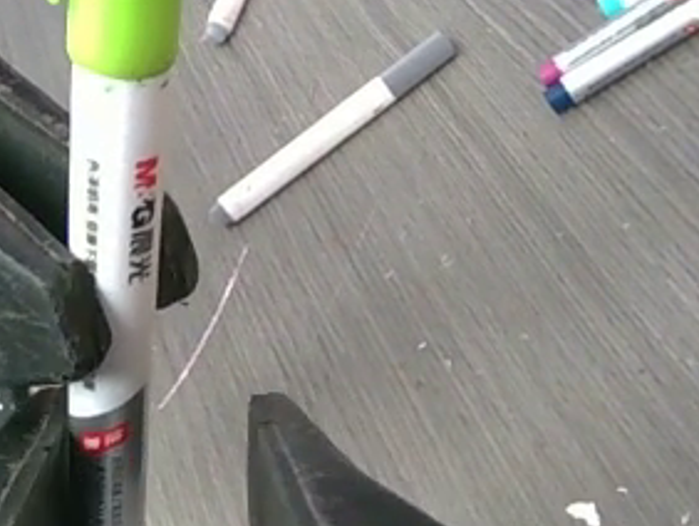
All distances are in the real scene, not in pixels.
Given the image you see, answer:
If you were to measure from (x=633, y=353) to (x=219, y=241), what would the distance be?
18.6 cm

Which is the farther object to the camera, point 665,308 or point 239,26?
point 239,26

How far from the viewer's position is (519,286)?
350 millimetres

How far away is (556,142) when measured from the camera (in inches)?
14.63

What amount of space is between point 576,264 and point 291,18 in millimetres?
207

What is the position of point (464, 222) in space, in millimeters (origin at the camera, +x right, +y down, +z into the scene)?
(41, -15, 374)

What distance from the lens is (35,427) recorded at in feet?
0.388

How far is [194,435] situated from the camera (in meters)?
0.387

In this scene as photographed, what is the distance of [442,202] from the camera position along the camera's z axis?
383 millimetres

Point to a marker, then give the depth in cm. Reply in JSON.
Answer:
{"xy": [102, 259], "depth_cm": 10.4}

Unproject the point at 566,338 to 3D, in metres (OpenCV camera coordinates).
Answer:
(0.069, 0.025, 0.333)

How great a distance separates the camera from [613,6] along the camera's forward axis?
379 millimetres

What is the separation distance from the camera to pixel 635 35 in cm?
36.5

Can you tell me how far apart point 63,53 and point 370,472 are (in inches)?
13.83

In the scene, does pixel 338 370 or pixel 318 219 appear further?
pixel 318 219

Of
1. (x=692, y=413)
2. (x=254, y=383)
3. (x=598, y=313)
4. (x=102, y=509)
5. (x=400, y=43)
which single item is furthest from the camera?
(x=400, y=43)

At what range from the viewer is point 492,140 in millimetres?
385

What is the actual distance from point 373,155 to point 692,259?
13.5 centimetres
